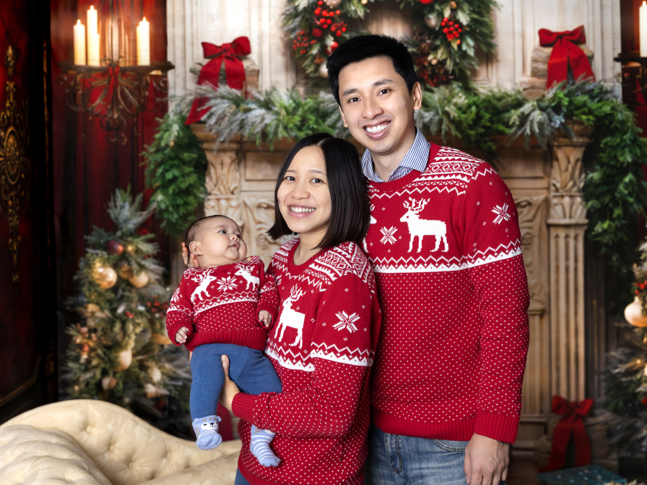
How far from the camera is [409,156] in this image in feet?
5.12

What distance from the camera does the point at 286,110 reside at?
11.2 feet

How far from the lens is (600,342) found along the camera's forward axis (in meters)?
3.57

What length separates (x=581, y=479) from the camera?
10.3ft

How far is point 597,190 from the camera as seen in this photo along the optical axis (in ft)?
11.4

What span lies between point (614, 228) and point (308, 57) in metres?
2.02

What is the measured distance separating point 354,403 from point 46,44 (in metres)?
3.21

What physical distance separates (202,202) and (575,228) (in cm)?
222

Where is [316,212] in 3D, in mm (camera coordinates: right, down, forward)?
(-18, -74, 1503)

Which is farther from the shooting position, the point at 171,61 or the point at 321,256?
the point at 171,61

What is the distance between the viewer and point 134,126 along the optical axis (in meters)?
3.66

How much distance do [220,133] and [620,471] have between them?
3.02 m

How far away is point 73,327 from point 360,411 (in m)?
2.60

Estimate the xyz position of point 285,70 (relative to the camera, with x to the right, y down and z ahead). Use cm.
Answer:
(-23, -104, 362)

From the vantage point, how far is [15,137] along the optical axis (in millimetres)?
3197

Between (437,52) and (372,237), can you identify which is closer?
(372,237)

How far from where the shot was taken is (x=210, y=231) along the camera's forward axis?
1.84 meters

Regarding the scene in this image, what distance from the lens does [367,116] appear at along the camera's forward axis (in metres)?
1.57

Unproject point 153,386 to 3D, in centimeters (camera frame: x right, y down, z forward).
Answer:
(-102, 86, 358)

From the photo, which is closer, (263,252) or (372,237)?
(372,237)

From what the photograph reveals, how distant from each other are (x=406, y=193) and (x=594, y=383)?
8.68ft
